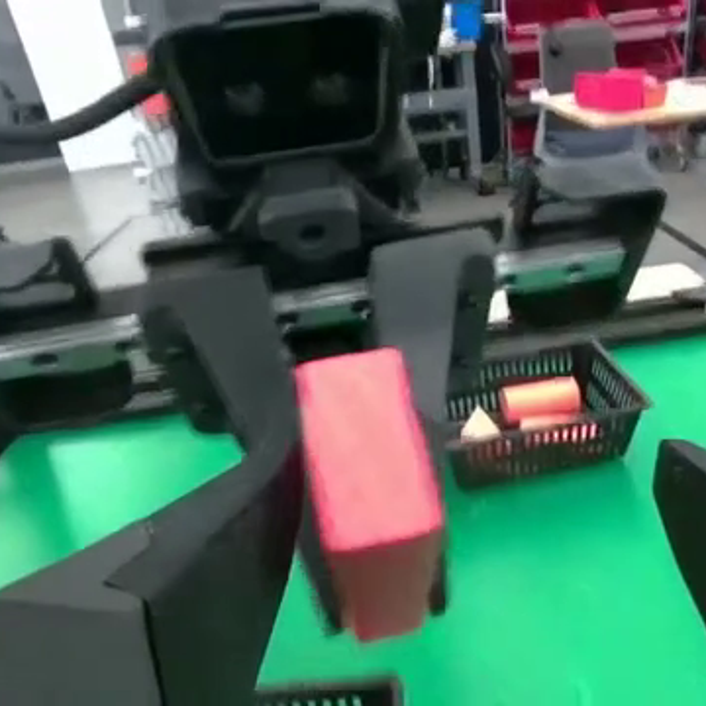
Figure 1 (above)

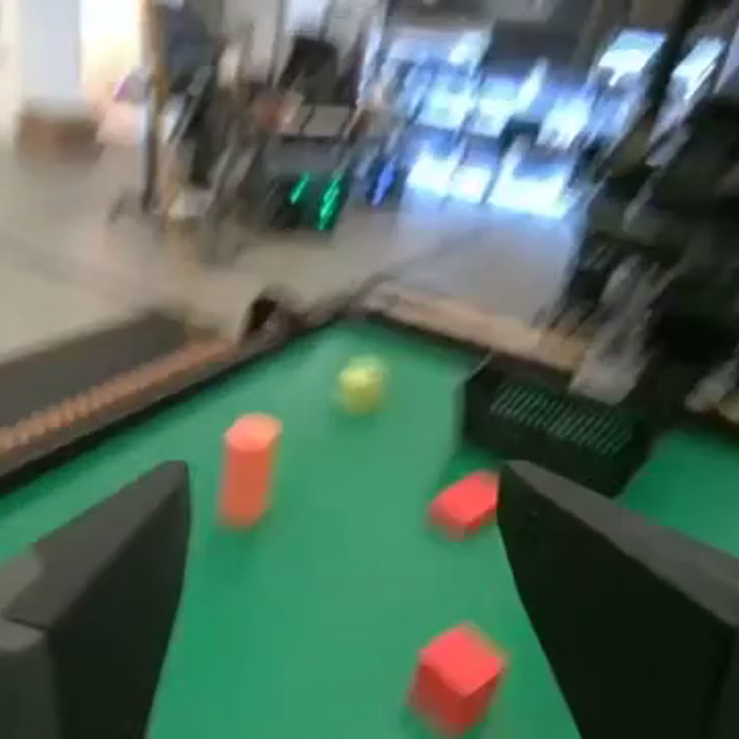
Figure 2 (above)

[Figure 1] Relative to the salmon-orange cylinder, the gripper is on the left.
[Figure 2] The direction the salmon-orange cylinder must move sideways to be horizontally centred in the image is right.
